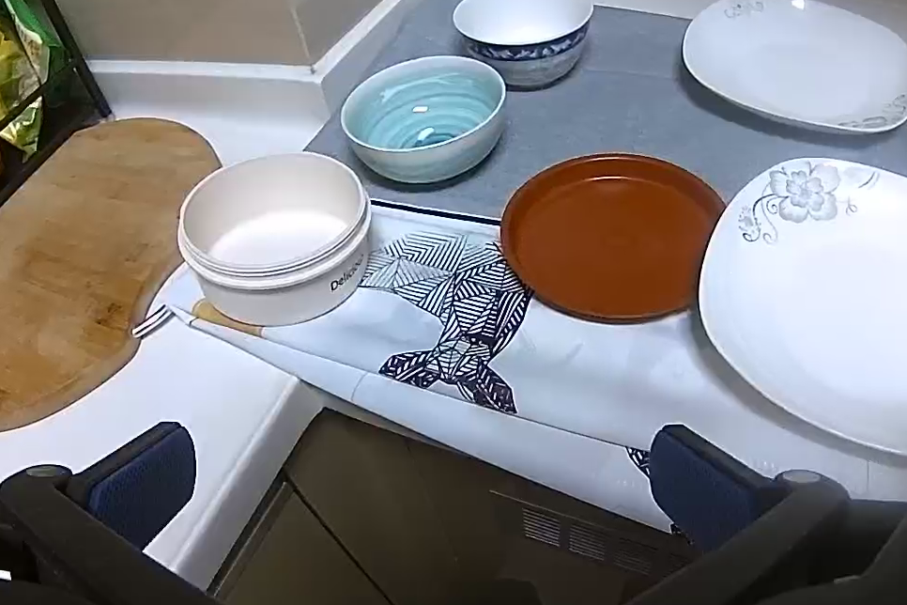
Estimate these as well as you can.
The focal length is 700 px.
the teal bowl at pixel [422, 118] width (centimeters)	12.4
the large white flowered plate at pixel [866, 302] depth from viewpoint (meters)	0.361
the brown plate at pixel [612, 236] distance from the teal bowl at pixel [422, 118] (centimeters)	19.5
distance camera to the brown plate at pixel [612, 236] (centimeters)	44.3
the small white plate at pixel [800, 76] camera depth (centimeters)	51.9
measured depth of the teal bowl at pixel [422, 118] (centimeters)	55.7
